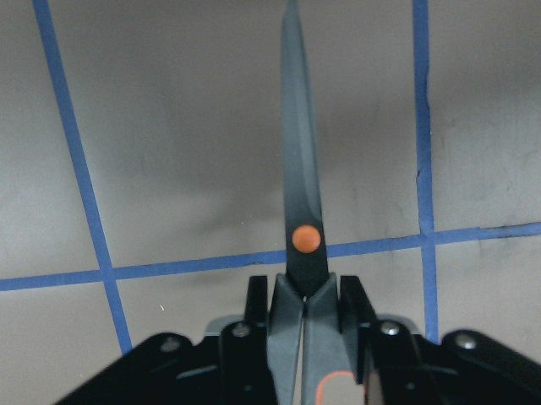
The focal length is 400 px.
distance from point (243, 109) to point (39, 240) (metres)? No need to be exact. Straight line: 0.18 metres.
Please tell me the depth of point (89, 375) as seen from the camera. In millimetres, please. Around 322 millimetres.
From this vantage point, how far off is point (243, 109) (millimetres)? 266 millimetres or so.
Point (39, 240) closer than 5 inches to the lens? No
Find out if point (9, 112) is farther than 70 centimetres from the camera No
